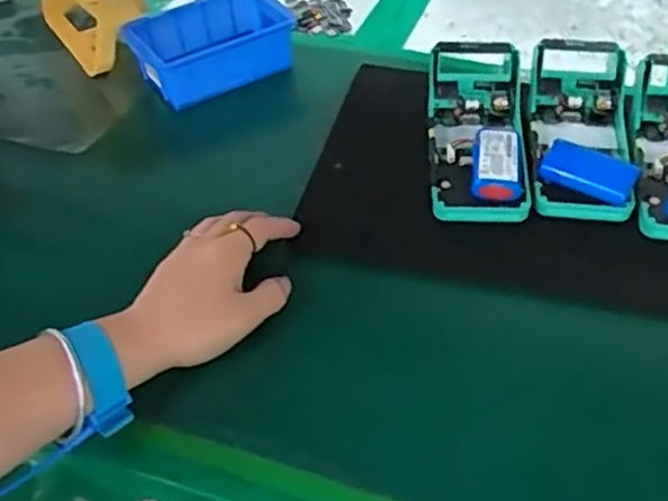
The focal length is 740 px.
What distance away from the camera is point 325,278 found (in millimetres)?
542

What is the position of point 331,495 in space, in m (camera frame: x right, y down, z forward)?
(-0.001, 0.139, 0.427)

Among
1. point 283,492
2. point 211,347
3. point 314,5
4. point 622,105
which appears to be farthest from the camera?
point 314,5

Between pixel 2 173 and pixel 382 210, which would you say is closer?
pixel 382 210

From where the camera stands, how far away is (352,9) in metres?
0.847

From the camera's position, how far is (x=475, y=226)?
1.836 feet

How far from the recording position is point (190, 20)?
725 mm

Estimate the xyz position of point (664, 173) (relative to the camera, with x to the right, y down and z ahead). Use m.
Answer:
(0.259, -0.060, 0.565)

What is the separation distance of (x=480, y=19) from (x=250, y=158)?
305 millimetres

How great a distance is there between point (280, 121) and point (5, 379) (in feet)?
1.340

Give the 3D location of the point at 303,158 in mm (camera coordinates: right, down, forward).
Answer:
(-32, -95, 756)

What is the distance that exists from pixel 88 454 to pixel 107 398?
0.129 ft

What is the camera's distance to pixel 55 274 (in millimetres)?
686

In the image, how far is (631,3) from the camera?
821 mm

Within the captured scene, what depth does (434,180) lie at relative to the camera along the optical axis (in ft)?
1.876

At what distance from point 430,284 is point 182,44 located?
37.5 centimetres

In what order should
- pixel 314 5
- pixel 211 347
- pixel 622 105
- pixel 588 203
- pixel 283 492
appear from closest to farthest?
1. pixel 283 492
2. pixel 211 347
3. pixel 588 203
4. pixel 622 105
5. pixel 314 5

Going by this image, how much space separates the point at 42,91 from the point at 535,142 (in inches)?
18.11

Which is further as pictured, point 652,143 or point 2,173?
point 2,173

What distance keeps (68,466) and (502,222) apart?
33.7 centimetres

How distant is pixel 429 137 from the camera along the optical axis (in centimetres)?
59.6

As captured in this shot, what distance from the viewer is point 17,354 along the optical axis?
0.422m

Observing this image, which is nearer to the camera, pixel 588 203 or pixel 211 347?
pixel 211 347
